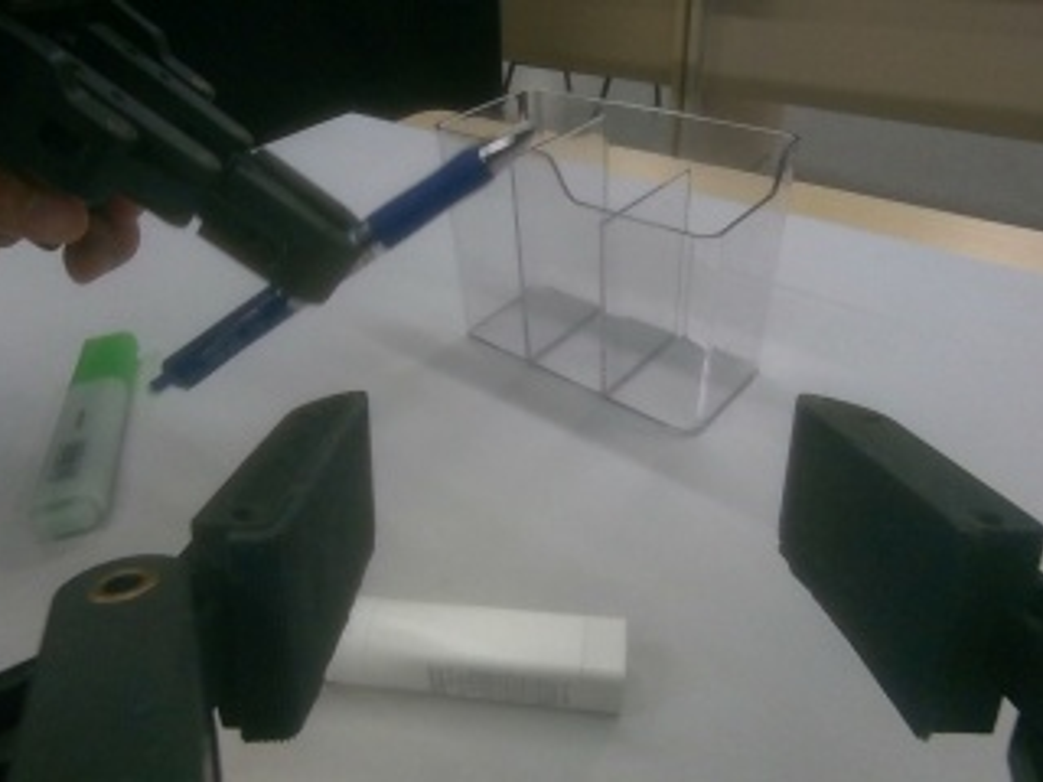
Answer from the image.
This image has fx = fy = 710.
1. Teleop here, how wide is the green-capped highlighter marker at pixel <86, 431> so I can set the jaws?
That'd be about 2.7 cm.
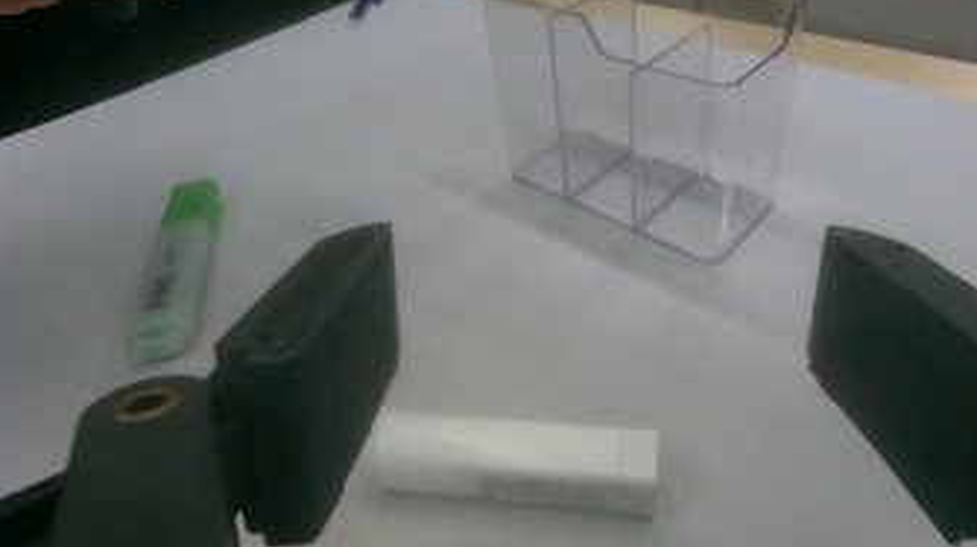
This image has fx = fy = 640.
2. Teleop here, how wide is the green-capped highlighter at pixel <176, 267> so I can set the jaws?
That'd be about 2.9 cm.
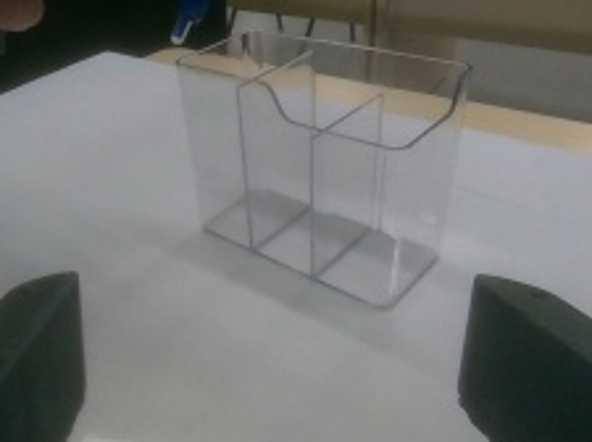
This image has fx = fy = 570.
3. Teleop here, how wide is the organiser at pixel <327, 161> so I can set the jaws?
That'd be about 13.1 cm.
